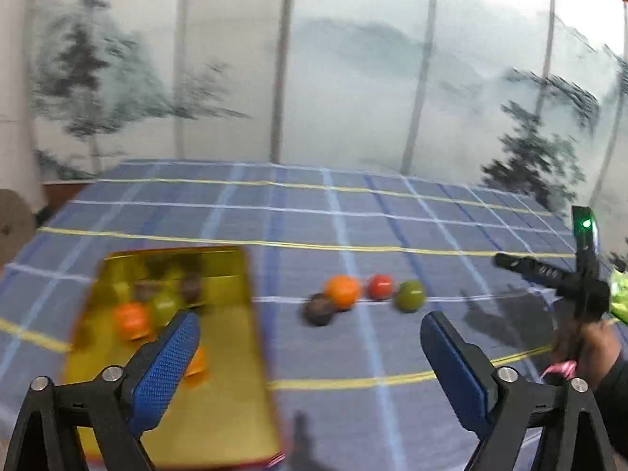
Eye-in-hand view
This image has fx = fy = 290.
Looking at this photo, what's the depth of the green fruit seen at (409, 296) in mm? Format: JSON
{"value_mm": 322}

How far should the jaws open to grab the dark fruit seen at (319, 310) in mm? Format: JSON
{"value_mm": 36}

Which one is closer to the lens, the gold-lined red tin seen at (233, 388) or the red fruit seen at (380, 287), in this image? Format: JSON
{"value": "gold-lined red tin"}

